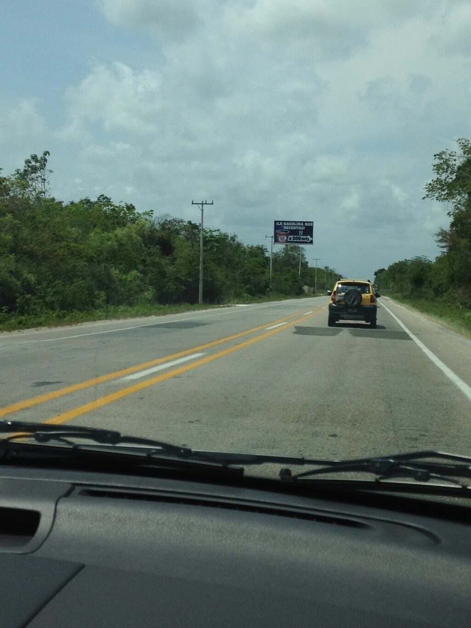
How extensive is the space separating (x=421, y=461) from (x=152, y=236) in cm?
5652

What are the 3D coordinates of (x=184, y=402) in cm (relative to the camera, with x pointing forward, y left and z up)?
(845, 61, -105)

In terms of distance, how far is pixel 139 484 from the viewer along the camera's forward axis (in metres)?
3.20

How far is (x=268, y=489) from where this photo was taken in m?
3.23

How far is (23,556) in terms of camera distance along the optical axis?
2486mm

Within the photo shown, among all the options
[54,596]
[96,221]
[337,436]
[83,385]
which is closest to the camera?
[54,596]

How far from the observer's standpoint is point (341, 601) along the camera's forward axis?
223 centimetres

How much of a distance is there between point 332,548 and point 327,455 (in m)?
3.40

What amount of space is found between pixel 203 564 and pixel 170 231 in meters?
68.4

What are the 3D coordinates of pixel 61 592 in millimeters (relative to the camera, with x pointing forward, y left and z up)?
(2213, 545, -872)

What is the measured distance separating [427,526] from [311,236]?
61985 millimetres

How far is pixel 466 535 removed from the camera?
275 centimetres

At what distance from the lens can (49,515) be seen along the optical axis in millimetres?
2836

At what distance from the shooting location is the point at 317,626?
208 centimetres

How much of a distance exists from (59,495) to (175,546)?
67cm

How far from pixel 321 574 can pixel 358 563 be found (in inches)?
6.1

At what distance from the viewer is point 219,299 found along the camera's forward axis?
217ft

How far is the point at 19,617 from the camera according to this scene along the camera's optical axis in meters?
2.06

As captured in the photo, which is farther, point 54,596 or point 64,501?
point 64,501

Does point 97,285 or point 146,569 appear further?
point 97,285

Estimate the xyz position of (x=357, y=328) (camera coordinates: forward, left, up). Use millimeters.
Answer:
(24078, -4144, -478)

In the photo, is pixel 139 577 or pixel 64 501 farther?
pixel 64 501

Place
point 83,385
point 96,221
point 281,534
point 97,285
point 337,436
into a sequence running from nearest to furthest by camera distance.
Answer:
point 281,534 < point 337,436 < point 83,385 < point 97,285 < point 96,221
